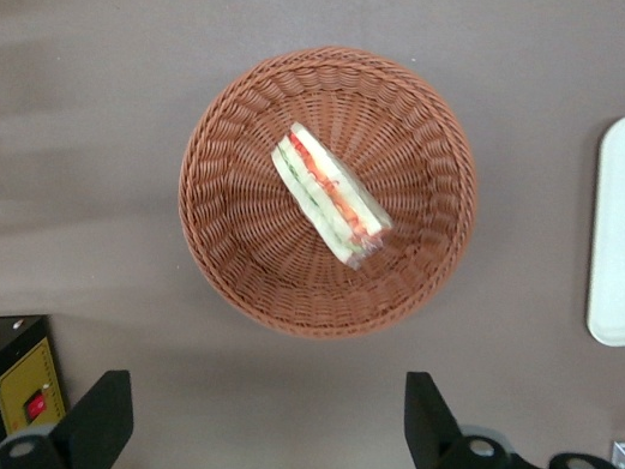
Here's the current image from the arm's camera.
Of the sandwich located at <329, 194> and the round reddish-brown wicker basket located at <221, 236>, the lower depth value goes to the sandwich.
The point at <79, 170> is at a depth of 50.6 cm.
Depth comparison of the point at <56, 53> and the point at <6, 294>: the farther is the point at <6, 294>.
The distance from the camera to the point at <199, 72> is 47.4 cm.
